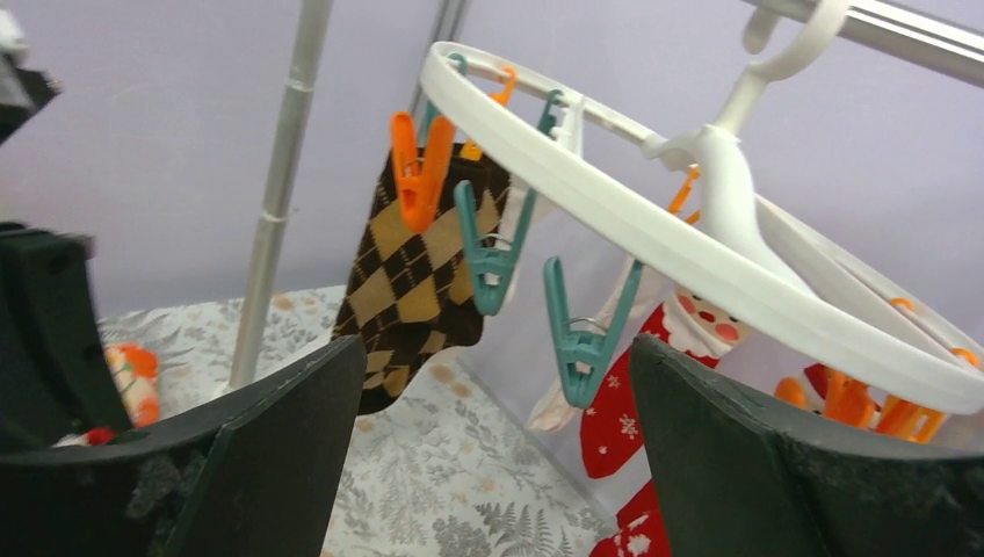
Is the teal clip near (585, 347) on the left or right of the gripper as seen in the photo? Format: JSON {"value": "right"}
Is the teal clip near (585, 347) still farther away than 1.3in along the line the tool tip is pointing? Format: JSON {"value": false}
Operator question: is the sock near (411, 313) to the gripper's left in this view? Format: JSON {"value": true}
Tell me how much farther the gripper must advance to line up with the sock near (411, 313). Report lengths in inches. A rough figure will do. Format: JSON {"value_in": 6}
